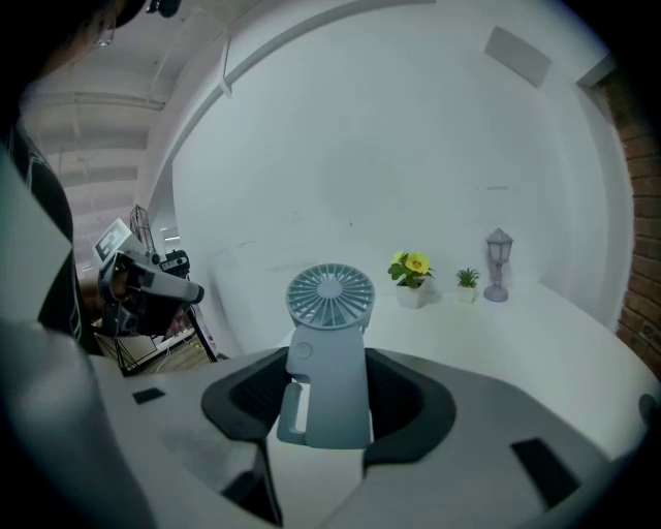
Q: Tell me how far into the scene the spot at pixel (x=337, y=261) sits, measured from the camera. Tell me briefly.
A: The estimated depth of the spot at pixel (x=337, y=261) from the camera is 55.4 centimeters.
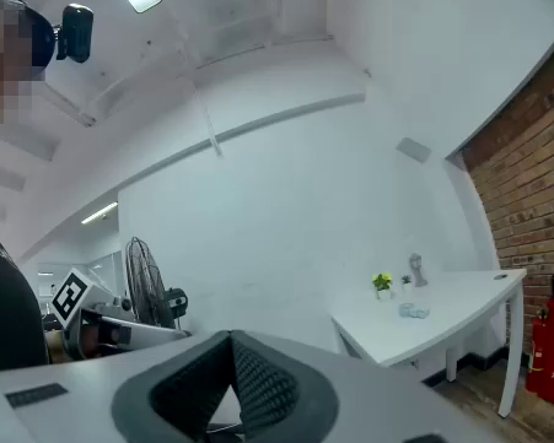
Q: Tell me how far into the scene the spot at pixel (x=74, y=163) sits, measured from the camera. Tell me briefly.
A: The estimated depth of the spot at pixel (x=74, y=163) from the camera is 133.3 centimeters.
